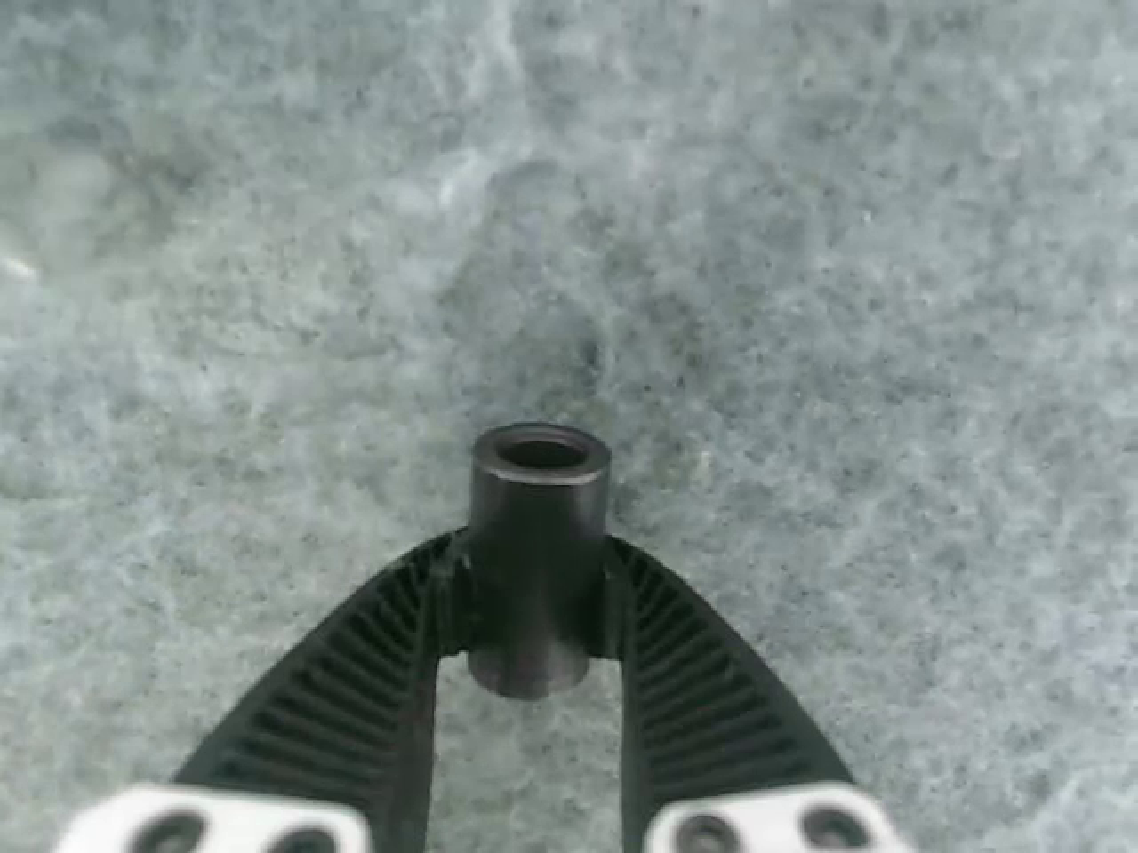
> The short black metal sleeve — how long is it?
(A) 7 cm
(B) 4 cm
(B)
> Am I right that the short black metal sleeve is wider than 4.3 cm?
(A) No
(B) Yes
(A)
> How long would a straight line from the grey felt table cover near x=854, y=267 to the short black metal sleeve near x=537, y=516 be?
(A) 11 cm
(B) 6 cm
(B)
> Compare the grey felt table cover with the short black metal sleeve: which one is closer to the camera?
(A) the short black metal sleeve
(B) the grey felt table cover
(A)
